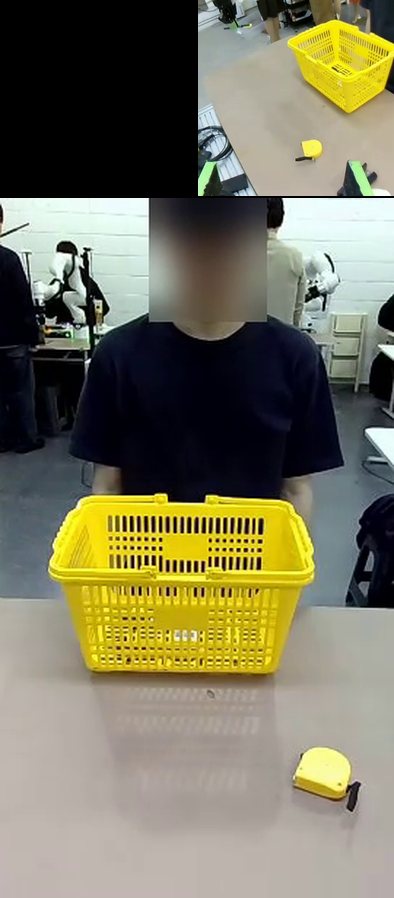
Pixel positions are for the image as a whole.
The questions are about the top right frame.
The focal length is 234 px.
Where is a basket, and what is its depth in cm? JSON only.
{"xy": [344, 64], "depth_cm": 104.7}
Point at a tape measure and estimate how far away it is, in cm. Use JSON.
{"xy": [311, 148], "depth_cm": 71.9}
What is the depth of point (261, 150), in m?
0.80
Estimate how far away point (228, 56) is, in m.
3.33
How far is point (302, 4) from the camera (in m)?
3.38
